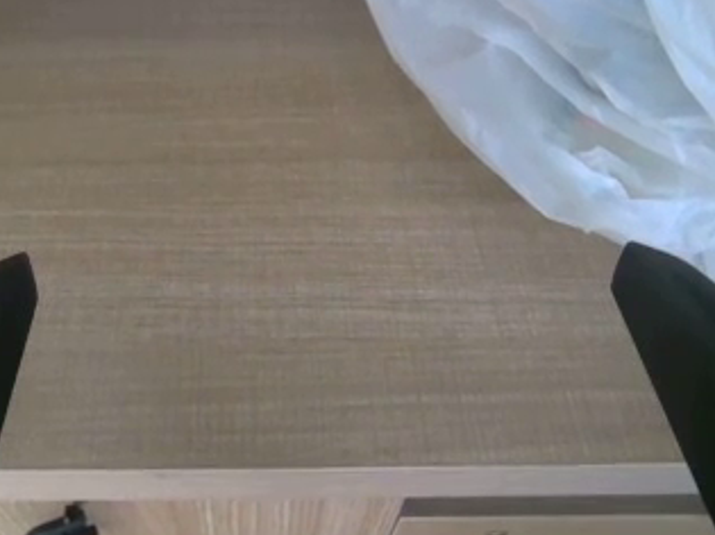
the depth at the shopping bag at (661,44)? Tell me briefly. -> Maybe 26.9 centimeters.
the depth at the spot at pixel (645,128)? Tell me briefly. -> Maybe 29.6 centimeters.
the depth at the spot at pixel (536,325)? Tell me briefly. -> Maybe 32.3 centimeters.
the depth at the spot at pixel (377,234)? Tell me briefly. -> Maybe 34.2 centimeters.
